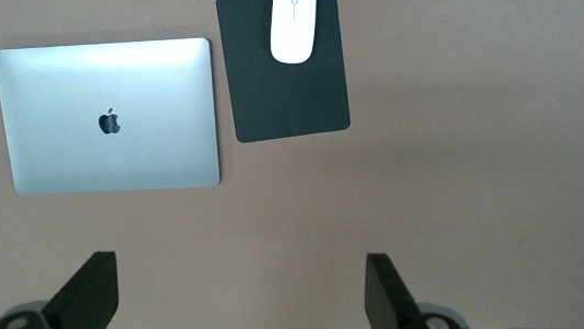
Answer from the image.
* **the white mouse distance to camera:** 54.9 cm
* **width (the laptop):** 21.2 cm
* **range the white mouse @ (294, 3) to the laptop @ (109, 116):** 30.2 cm
* **the laptop maximum length:** 30.5 cm
